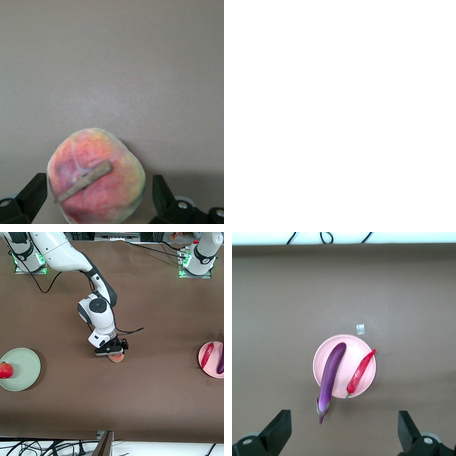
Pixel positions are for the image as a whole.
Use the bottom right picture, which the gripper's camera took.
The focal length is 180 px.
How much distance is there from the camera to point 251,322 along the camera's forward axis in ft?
2.043

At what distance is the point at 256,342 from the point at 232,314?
125mm

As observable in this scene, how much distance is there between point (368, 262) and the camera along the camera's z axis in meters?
0.577

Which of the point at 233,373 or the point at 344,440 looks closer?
the point at 344,440

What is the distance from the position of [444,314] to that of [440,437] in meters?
0.389

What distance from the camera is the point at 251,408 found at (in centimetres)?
62.2

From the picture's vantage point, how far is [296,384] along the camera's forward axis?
603 millimetres

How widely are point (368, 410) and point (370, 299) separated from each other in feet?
1.179

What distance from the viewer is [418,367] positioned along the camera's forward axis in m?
0.556

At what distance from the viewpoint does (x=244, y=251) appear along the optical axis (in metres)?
0.626

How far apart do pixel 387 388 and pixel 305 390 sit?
0.264 m

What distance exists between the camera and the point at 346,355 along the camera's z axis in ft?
1.888

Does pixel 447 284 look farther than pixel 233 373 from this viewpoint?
No

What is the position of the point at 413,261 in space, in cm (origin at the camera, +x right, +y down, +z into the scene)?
(22.2, -26.3, 56.0)

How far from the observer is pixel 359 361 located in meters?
0.570

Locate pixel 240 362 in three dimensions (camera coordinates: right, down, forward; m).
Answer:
(-0.347, 0.062, 0.627)

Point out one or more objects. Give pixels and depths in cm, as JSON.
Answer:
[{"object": "pink plate", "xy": [367, 376], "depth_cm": 55.8}]

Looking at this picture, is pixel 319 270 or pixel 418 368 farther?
pixel 319 270
